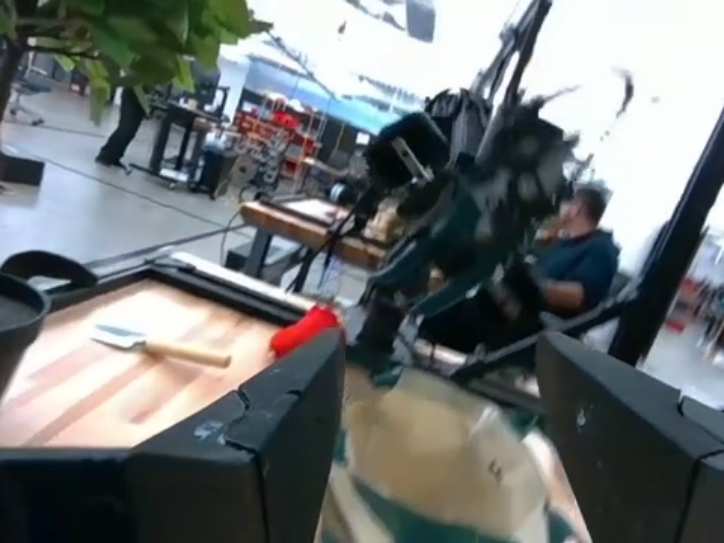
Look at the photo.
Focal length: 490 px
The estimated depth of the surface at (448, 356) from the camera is 832 mm.
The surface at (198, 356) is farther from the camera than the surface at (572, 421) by 484 mm.
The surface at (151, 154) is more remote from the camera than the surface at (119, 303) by 4867 mm.
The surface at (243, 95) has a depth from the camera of 5124 mm.
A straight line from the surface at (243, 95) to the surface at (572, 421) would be 5506 mm long.
